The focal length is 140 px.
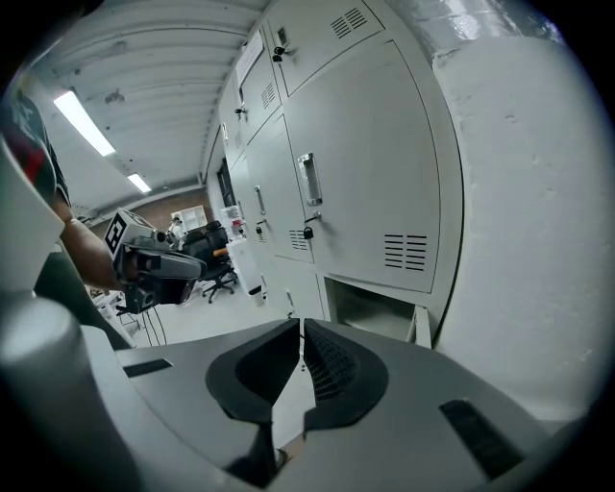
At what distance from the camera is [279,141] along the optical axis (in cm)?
34.3

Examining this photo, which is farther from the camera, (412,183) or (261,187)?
(261,187)

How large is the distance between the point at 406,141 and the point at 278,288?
0.733m

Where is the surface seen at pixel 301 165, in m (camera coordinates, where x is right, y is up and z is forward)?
(-0.013, 0.176, 0.292)

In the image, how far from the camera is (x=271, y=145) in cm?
37.2

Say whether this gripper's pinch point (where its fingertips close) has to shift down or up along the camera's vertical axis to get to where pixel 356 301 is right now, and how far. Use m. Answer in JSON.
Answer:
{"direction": "down", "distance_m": 0.168}

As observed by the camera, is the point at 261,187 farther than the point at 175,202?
No

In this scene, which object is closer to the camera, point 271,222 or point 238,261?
point 271,222

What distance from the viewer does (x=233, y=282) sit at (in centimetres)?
243.4

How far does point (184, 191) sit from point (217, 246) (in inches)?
89.99

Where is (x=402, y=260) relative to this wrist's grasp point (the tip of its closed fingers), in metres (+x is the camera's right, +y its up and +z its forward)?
(0.168, 0.029, 0.113)

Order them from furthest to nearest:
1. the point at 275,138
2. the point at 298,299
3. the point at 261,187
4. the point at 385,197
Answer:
the point at 298,299 > the point at 261,187 > the point at 275,138 > the point at 385,197

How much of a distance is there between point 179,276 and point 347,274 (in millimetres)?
305

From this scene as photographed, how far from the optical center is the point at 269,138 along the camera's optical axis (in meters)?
0.367

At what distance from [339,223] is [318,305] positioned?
12.63 inches

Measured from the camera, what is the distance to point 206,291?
7.215 feet

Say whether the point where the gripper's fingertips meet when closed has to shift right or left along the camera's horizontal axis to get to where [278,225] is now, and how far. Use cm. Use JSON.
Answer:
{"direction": "left", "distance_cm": 9.2}

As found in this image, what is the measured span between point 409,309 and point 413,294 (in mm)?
312

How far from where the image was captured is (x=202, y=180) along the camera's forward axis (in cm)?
349.7

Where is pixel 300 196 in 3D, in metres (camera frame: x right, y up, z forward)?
(-0.017, 0.130, 0.362)

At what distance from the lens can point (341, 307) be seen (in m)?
0.537

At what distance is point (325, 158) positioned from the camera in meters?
0.253

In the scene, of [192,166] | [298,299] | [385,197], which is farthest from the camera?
[192,166]

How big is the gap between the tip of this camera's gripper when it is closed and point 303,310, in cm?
53.8

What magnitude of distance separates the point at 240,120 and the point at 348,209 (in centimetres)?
59.9

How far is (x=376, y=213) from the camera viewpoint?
0.738ft

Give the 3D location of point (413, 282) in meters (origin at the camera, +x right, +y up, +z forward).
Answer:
(0.184, -0.063, 0.214)
